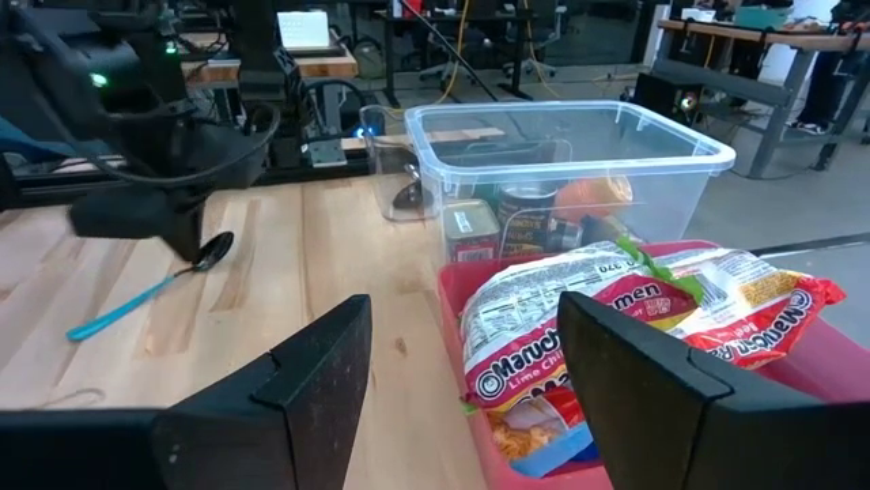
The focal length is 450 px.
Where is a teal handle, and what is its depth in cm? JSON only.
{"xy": [83, 332], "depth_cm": 37.7}
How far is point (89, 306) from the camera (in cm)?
41.0
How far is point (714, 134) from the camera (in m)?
3.311
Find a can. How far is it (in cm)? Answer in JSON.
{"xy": [472, 230], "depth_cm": 36.3}
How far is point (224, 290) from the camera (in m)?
0.435
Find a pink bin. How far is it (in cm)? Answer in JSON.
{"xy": [823, 369], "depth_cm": 29.4}
